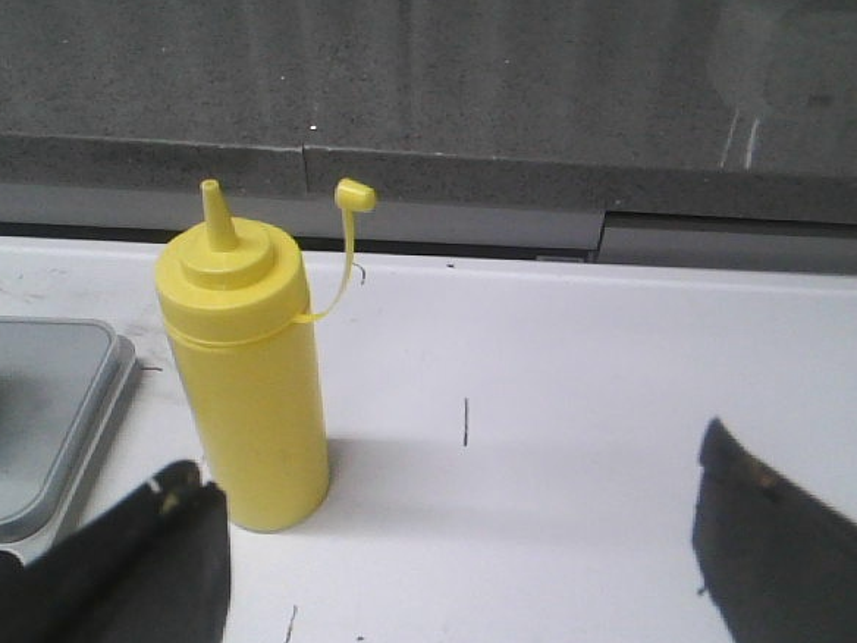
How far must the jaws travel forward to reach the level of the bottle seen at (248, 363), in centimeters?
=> Something like 18cm.
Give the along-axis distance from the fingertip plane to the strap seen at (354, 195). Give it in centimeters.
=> Around 15cm forward.
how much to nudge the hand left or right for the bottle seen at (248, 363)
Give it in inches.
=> Looks like 3in left.
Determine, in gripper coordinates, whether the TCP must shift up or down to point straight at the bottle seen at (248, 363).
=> Go down.
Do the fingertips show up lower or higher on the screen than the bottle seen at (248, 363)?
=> The fingertips are lower in the camera image.
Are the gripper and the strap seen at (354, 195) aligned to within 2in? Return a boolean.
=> True
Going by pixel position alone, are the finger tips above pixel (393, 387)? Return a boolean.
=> False.
